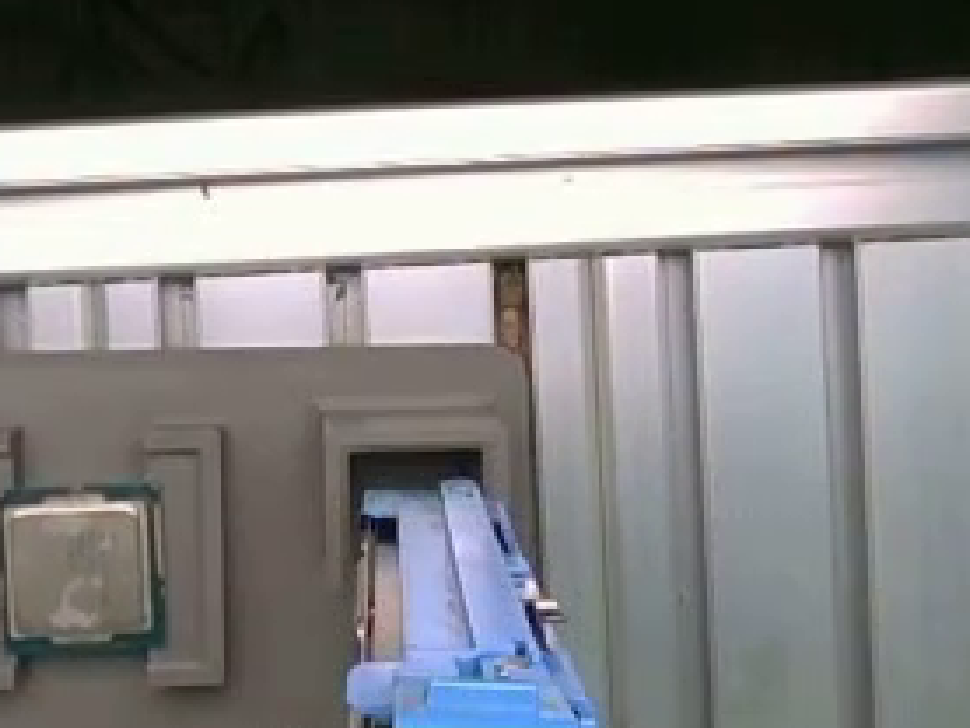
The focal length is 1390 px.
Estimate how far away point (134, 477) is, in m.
0.316
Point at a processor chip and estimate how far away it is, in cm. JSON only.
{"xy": [82, 565], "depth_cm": 31.1}
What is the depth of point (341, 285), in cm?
33.3
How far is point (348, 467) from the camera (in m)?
0.308
